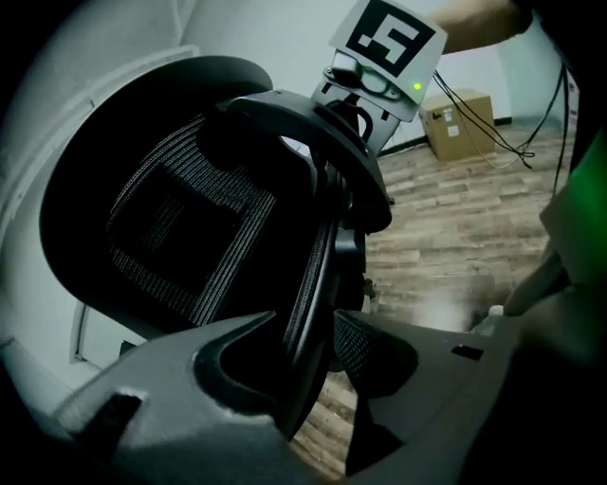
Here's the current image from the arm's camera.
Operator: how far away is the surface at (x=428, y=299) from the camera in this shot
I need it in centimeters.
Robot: 67 cm
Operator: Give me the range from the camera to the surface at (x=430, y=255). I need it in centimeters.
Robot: 79 cm
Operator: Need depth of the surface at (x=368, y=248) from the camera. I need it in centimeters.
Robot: 117 cm
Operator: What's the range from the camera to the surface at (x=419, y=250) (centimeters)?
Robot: 86 cm
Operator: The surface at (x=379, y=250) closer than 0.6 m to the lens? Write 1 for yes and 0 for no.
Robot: 0
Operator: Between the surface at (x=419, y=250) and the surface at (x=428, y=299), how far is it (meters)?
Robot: 0.36 m
